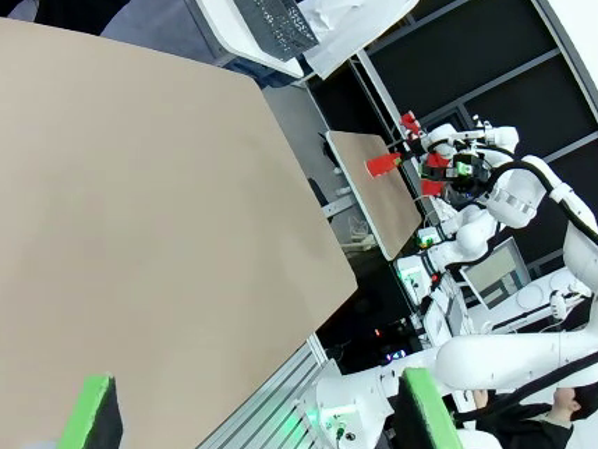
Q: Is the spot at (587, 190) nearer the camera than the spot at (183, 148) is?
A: no
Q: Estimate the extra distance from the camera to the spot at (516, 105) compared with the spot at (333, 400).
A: 2.45 metres
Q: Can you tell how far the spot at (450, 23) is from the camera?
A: 3.50 metres
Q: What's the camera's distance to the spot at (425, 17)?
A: 3.54 metres
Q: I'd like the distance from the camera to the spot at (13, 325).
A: 0.40 metres
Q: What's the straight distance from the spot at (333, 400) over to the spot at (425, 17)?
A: 3.28 metres
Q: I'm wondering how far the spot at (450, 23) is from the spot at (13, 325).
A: 3.76 metres
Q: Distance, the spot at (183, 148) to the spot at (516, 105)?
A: 3.33 metres
